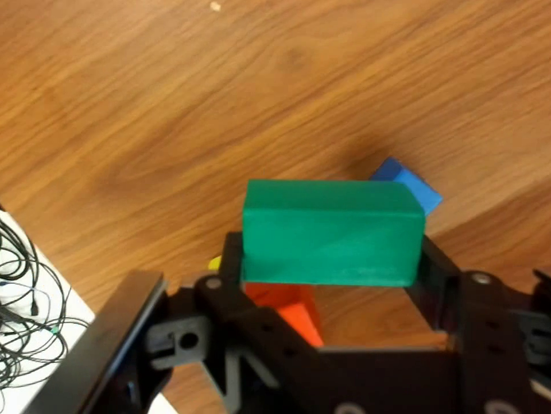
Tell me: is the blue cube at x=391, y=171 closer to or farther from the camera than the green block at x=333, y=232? Farther
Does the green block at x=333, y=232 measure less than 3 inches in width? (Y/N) Y
